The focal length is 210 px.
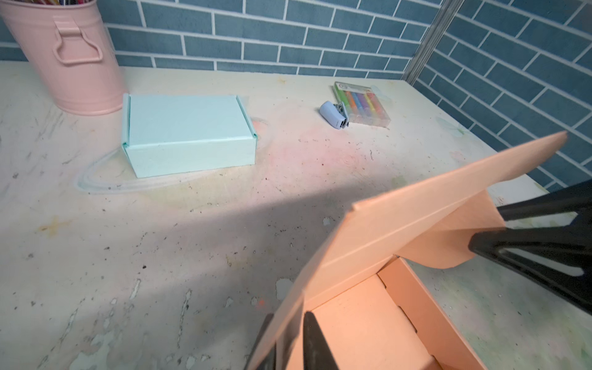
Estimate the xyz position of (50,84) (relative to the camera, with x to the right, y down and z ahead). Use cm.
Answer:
(-30.7, -14.4, 26.9)

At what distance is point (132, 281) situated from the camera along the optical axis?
19.2 cm

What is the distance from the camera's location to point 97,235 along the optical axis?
0.209m

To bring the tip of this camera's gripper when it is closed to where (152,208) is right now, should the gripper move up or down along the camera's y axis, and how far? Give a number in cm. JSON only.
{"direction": "up", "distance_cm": 4.4}

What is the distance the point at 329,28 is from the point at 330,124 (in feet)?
0.935

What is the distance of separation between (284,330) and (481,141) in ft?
2.320

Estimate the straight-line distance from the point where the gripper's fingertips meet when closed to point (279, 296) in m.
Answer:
0.122

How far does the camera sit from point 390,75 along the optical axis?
0.722m

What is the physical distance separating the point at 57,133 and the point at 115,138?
66 mm

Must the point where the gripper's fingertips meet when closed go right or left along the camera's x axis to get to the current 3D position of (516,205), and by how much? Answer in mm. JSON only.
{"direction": "right", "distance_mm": 156}

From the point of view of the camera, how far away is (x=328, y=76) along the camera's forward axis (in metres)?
0.629

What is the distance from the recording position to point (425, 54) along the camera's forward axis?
679 millimetres

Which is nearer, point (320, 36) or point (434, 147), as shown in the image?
point (434, 147)

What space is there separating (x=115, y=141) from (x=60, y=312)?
20.6 cm

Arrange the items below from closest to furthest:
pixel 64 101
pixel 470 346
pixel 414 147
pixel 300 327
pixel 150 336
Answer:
pixel 300 327 < pixel 150 336 < pixel 470 346 < pixel 64 101 < pixel 414 147

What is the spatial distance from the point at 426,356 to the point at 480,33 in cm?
78.2

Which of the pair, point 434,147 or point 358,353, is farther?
point 434,147

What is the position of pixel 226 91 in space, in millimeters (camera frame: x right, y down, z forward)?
(-125, -210, 422)

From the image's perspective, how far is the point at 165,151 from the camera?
9.73 inches

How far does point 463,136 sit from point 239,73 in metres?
0.582

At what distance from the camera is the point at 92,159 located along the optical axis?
261mm

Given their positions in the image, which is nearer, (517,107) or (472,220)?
(472,220)

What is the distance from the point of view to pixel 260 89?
1.486 ft

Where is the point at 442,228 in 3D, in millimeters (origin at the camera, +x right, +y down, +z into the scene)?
(117, 19, 156)

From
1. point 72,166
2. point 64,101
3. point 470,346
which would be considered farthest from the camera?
point 64,101

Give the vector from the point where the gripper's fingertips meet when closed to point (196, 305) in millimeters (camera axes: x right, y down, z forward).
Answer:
(-83, 37, 97)

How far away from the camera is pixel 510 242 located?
0.131 metres
